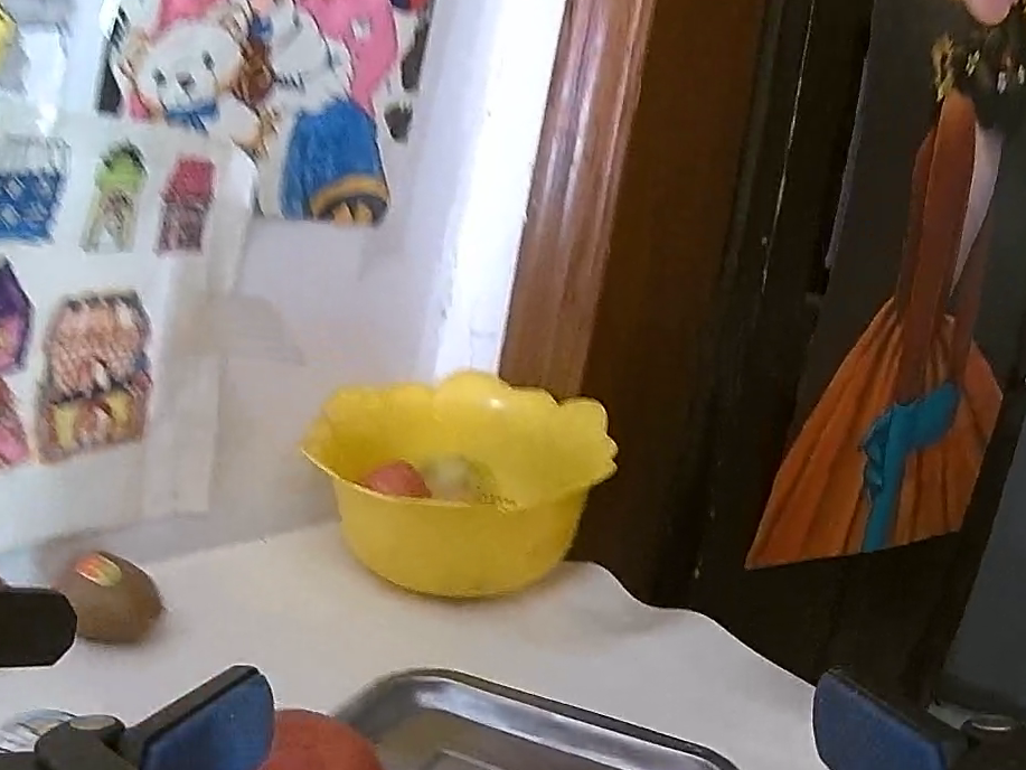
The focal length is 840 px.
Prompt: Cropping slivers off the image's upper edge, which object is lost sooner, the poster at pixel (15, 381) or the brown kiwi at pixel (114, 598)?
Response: the poster

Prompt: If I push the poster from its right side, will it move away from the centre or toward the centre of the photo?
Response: away from the centre

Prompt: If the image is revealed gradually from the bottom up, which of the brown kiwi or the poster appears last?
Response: the poster

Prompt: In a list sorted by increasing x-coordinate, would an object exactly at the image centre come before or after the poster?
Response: after

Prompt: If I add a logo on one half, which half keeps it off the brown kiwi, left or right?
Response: right

